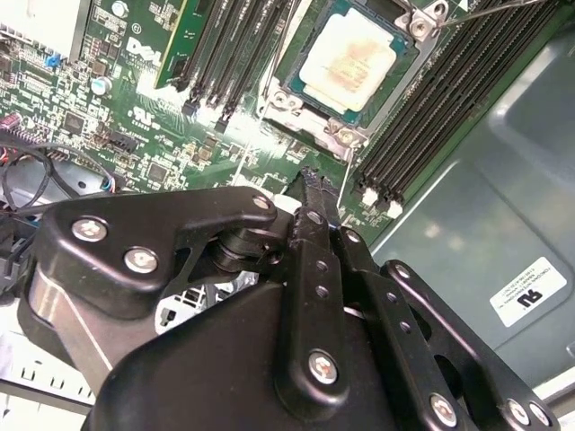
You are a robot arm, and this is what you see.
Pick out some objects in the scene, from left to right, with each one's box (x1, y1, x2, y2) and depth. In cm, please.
1. green motherboard: [0, 0, 571, 243], 21.8 cm
2. black cable: [0, 141, 54, 210], 23.1 cm
3. black cable: [0, 191, 135, 217], 23.6 cm
4. black cable: [51, 168, 81, 199], 24.3 cm
5. black memory slot: [173, 0, 230, 92], 20.3 cm
6. black memory slot: [190, 0, 245, 101], 19.6 cm
7. black memory slot: [208, 0, 265, 106], 19.2 cm
8. black memory slot: [218, 0, 288, 129], 20.9 cm
9. black memory slot: [355, 2, 557, 193], 19.6 cm

